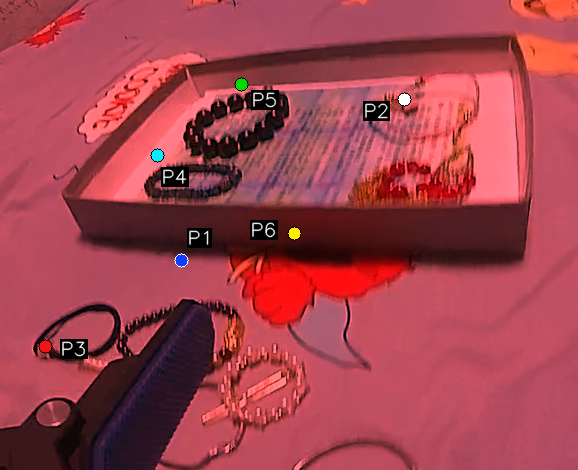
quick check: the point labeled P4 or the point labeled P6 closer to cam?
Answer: the point labeled P6
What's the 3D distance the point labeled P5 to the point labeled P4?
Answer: about 10.1 cm
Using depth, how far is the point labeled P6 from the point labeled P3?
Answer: about 16.8 cm
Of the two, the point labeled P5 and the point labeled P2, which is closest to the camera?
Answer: the point labeled P2
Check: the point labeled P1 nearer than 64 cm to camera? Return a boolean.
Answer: true
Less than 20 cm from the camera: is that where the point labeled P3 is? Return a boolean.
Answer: false
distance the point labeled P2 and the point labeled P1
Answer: about 19.6 cm
